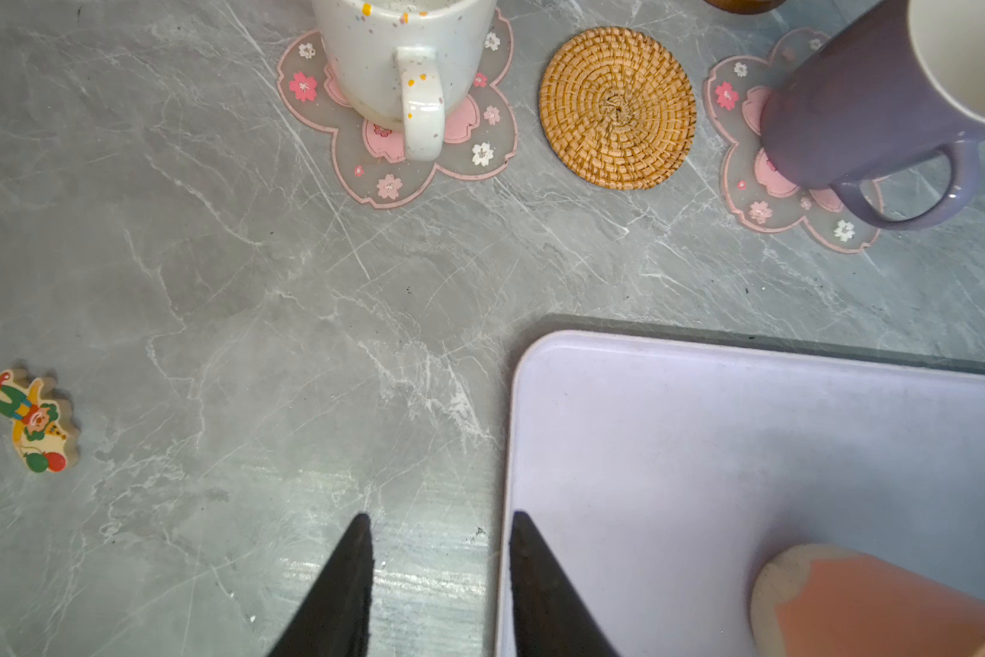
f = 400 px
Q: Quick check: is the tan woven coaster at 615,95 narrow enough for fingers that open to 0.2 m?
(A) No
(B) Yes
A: (B)
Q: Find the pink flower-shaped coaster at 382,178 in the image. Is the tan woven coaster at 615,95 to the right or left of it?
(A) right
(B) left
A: (A)
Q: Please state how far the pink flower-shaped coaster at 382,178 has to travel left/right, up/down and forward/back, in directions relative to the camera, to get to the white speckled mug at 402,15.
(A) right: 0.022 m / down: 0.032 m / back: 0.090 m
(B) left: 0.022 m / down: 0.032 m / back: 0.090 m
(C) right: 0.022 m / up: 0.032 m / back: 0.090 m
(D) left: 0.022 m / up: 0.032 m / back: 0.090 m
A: (C)
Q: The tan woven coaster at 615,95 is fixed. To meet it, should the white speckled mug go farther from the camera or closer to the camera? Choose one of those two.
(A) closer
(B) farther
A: (B)
